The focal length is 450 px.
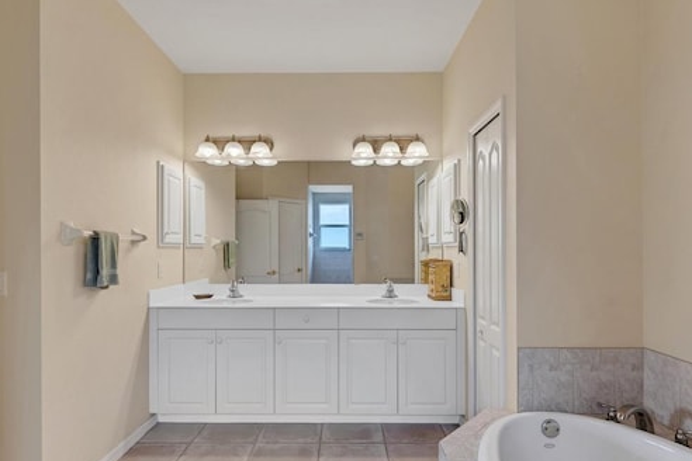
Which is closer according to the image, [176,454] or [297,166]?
[176,454]

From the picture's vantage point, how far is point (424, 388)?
3016 mm

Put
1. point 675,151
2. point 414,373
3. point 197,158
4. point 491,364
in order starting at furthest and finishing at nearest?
point 197,158, point 414,373, point 491,364, point 675,151

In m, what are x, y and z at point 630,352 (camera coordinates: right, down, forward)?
(1.30, 0.56, 2.04)

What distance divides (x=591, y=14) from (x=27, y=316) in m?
2.88

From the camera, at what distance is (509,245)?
85.0 inches

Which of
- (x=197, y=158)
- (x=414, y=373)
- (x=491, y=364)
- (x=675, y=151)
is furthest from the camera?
(x=197, y=158)

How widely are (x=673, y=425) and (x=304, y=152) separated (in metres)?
2.89

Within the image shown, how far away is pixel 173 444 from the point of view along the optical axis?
9.14 ft

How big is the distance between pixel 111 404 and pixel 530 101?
8.95 ft

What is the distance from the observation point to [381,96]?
3.68 metres

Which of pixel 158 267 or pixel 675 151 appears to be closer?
pixel 675 151

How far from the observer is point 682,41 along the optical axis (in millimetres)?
1845

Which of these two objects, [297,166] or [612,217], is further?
[297,166]

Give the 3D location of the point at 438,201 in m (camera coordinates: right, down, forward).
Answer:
(0.71, -0.22, 3.52)

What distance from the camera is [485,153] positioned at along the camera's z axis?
8.51 feet

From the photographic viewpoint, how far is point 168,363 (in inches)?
120

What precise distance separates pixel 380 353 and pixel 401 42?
84.2 inches

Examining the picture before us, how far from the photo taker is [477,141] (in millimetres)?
2778

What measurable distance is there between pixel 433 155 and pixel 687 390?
2.35 m

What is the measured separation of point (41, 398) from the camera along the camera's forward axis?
194 cm

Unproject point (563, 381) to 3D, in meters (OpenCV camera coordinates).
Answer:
(0.99, 0.69, 2.02)

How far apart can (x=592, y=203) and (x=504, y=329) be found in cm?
72
